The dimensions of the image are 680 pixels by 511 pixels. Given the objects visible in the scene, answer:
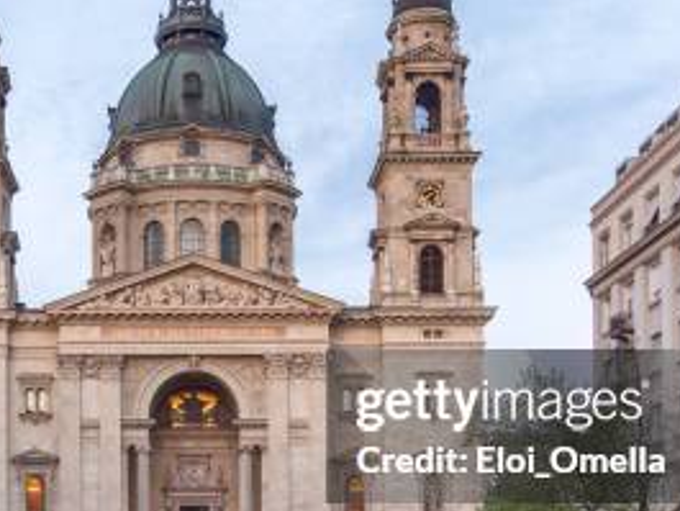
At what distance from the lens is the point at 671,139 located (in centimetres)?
7385

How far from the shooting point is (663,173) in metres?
75.7

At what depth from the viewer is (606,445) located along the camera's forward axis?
63.7 m

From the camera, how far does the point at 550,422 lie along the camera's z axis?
7180 centimetres

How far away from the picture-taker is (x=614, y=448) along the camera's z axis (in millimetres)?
63144

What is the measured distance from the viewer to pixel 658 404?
6300 cm

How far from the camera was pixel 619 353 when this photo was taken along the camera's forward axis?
69.1m

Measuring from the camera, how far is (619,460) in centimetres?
6256

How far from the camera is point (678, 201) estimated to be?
72.0 meters
